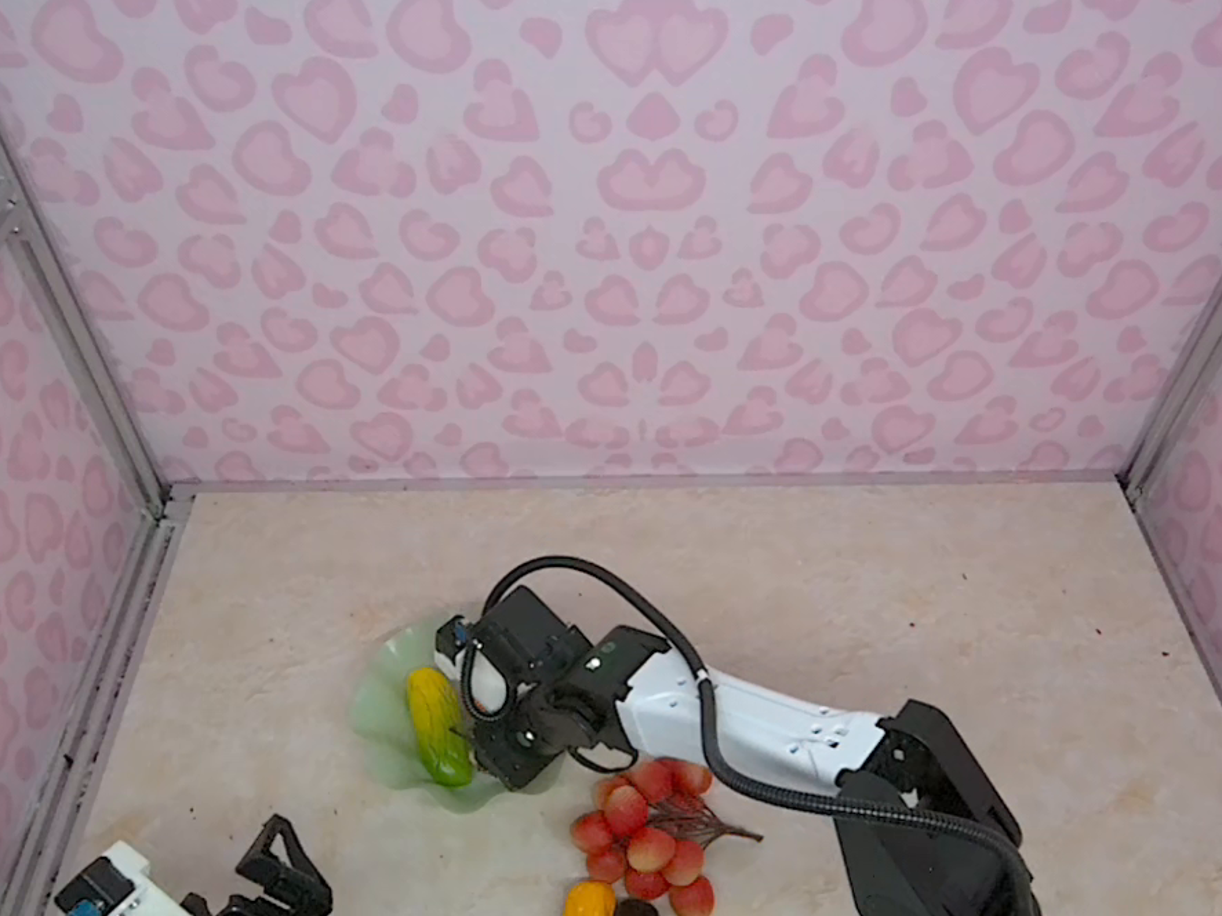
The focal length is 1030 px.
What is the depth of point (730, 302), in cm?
109.1
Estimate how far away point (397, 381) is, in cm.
116.2
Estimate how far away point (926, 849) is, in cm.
57.1
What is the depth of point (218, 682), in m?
1.063
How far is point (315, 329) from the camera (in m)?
1.108
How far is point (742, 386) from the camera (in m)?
1.170
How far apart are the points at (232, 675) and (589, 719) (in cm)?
51.4
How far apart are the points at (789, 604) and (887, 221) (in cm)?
40.3
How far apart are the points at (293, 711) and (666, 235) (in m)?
0.610
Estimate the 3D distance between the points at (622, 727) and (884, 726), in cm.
18.3
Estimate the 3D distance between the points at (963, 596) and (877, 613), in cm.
10.4
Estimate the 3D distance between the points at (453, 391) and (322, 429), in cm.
17.0
